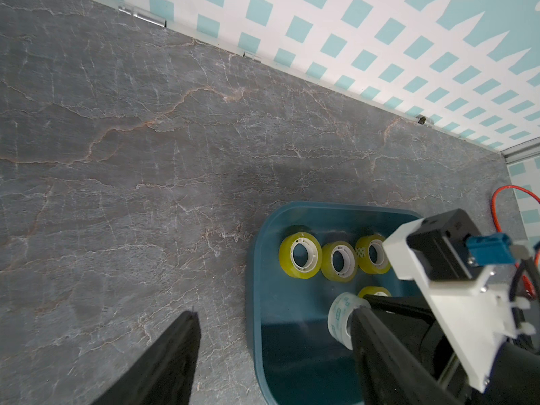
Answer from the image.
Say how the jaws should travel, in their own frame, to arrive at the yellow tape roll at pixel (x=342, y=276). 8.6 centimetres right, 11.7 centimetres down and 14.3 centimetres forward
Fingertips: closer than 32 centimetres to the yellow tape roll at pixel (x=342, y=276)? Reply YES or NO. YES
